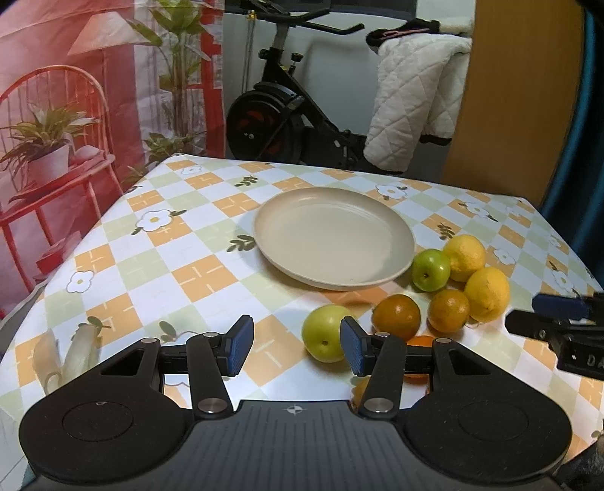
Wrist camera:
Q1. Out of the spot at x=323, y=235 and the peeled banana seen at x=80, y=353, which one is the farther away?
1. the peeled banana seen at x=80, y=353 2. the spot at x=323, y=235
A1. 2.

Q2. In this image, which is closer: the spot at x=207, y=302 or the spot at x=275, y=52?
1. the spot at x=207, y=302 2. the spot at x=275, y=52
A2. 1.

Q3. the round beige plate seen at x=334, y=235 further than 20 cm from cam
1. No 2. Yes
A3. 2.

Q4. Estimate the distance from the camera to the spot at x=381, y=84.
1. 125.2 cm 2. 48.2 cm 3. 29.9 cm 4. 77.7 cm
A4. 4.

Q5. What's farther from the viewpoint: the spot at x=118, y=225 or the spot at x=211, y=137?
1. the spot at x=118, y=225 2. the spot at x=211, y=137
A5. 2.

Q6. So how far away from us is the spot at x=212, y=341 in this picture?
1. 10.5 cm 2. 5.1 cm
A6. 1.

